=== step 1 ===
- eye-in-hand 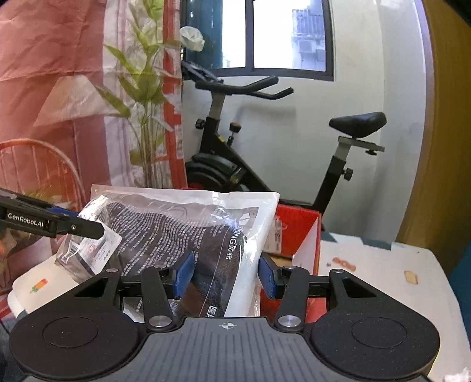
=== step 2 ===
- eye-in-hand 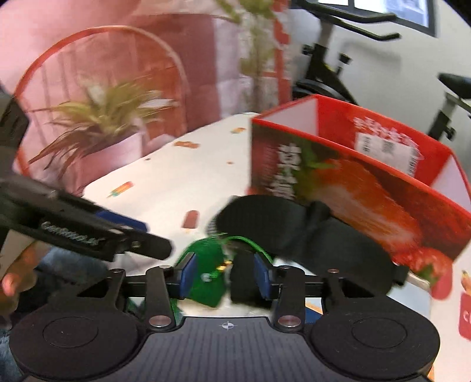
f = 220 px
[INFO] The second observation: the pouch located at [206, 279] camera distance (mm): 191
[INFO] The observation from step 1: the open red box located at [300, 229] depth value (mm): 421
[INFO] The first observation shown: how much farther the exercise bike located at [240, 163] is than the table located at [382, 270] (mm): 590
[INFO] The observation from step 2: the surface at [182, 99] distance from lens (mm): 488
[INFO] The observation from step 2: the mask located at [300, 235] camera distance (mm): 219
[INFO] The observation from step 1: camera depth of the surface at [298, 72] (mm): 1050
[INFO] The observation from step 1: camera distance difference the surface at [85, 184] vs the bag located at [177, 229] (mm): 362
